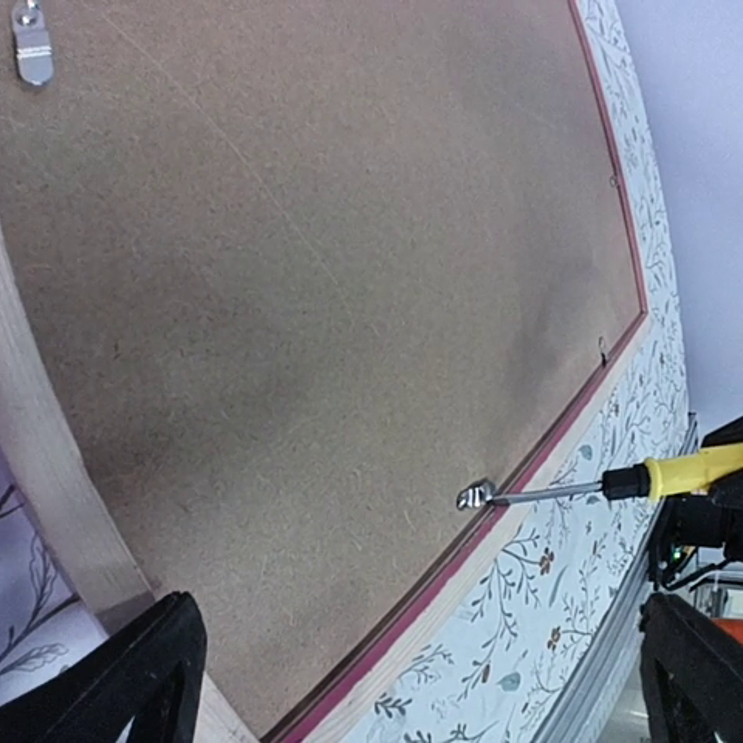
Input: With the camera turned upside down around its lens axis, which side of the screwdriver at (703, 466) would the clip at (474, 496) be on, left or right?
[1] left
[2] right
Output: [2]
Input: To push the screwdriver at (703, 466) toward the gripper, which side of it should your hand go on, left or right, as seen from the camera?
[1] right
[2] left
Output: [1]
